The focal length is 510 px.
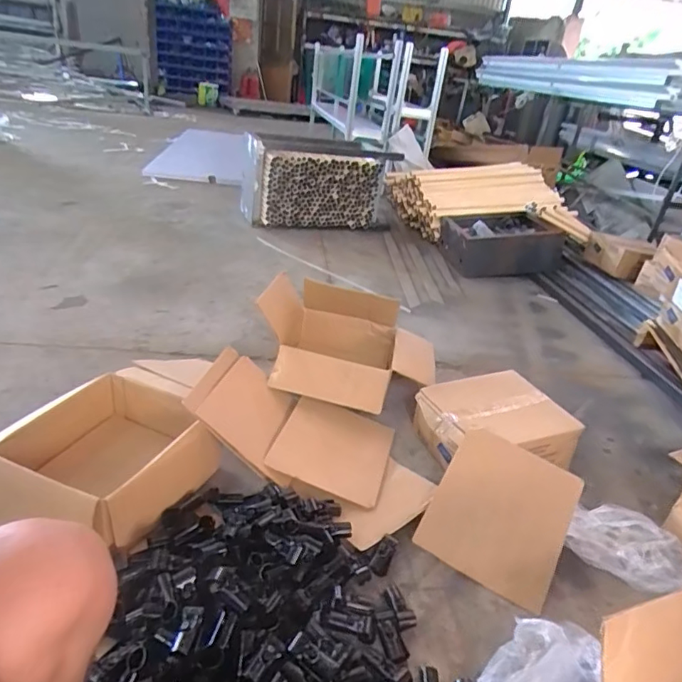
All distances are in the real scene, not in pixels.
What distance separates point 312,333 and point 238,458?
1.977 ft

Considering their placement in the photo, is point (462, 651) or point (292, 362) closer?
point (462, 651)

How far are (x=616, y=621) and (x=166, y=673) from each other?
63.5 cm

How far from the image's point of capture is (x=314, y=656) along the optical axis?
30.61 inches

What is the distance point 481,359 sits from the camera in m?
1.777

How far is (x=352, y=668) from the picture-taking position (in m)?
0.796

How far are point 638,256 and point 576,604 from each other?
1996mm

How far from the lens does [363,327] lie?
163.4 cm

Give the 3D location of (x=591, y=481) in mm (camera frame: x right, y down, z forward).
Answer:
(621, 349, 1275)

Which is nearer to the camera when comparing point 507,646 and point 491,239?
point 507,646

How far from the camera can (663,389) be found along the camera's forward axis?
5.858ft

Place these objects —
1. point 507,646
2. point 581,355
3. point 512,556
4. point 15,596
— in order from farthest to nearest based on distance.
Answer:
point 581,355, point 512,556, point 507,646, point 15,596

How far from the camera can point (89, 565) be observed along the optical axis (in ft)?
1.336

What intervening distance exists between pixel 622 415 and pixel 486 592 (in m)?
0.906

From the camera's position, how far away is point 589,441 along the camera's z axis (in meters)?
1.446

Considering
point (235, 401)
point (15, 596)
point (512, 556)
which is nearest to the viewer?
point (15, 596)

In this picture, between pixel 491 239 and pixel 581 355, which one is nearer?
pixel 581 355

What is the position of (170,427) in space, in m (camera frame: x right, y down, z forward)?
(-0.436, 0.221, 1.313)

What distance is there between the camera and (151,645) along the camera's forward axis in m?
0.777

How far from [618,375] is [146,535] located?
5.428 ft

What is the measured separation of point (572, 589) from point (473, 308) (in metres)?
1.356

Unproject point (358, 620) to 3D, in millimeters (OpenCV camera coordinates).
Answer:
(30, 473, 869)

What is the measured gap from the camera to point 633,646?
2.197 ft
